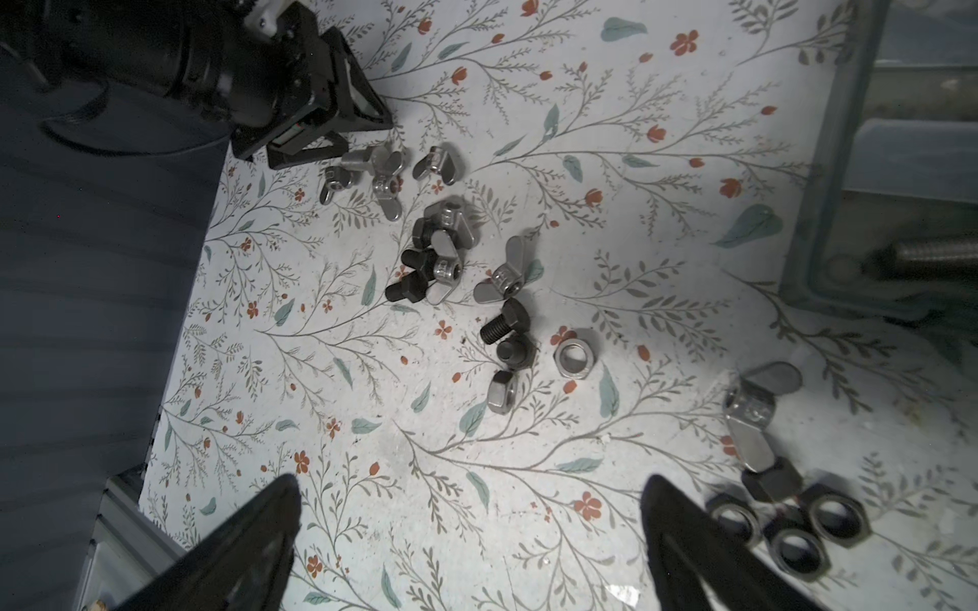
Compared with the jaws, the silver nut at (572, 355) is off to the right.
Measured sideways from the fingers, the position of the bolt at (514, 319) is 3 centimeters to the right.
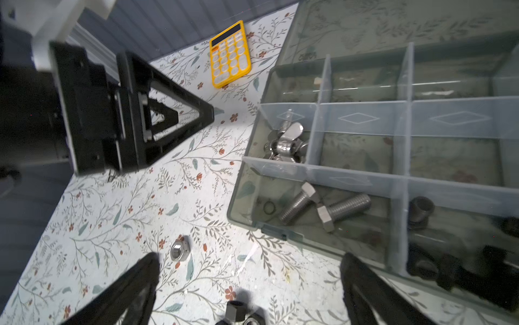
Compared with the jaws, the yellow calculator is off to the left.
Measured sideways from the fingers, the position of the silver nut at (179, 252) is 10 centimeters to the left.
